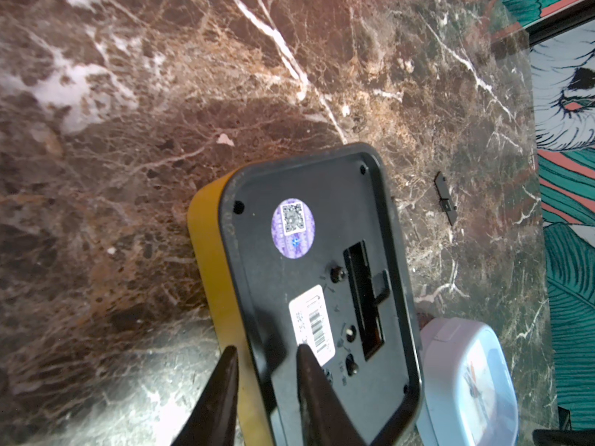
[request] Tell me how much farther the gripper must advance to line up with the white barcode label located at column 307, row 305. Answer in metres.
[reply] About 0.017 metres, forward only.
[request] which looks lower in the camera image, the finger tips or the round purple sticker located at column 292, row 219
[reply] The finger tips are lower in the camera image.
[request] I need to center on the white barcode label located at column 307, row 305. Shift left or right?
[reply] The answer is right.
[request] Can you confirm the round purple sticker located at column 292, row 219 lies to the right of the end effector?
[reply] yes
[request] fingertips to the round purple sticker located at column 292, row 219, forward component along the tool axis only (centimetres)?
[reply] 3.1 centimetres from the fingertips.
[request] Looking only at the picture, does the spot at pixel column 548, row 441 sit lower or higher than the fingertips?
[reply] The spot at pixel column 548, row 441 is lower in the picture.
